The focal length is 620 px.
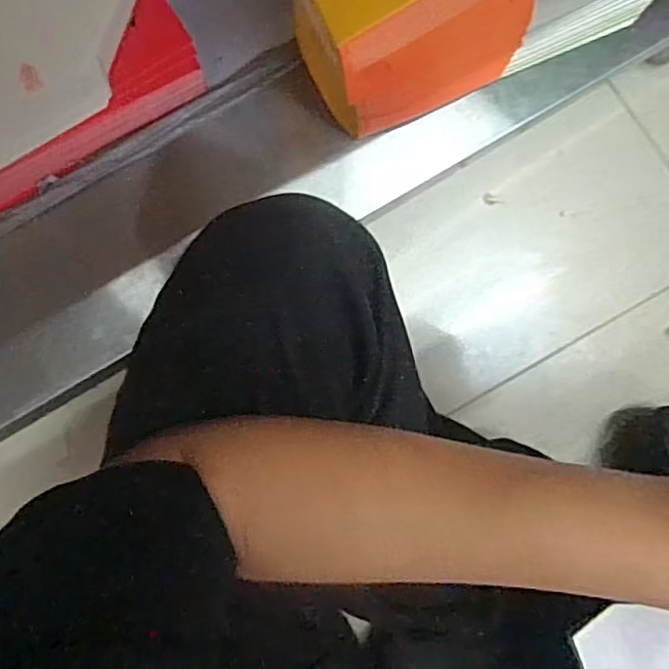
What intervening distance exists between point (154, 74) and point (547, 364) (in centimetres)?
44.4

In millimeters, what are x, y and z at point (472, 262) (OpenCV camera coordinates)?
(126, -75, 636)

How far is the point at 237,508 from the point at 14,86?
28.4cm

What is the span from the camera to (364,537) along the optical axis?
266 mm

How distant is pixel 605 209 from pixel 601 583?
1.583 ft

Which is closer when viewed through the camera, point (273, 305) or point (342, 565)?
point (342, 565)

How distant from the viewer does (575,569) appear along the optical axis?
0.25 meters

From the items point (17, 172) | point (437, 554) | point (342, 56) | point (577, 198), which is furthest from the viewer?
point (577, 198)

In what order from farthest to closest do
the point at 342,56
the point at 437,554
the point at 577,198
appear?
the point at 577,198 → the point at 342,56 → the point at 437,554

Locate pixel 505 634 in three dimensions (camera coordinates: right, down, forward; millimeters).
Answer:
(119, 222, 526)

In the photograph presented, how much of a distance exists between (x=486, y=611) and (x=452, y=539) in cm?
30.9

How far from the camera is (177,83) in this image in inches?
15.61

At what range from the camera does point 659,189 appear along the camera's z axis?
25.80 inches

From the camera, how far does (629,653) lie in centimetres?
45.5

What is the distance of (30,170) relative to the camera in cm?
38.4

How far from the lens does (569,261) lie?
2.103 feet

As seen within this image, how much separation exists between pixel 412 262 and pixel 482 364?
0.12 meters

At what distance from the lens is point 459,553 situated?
0.26 meters

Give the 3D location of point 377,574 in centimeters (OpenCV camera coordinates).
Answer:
(1.3, 9.2, 26.2)

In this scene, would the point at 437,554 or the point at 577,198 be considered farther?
the point at 577,198

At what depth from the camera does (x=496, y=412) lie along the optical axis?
62.9 centimetres

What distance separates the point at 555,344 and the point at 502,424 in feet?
0.30
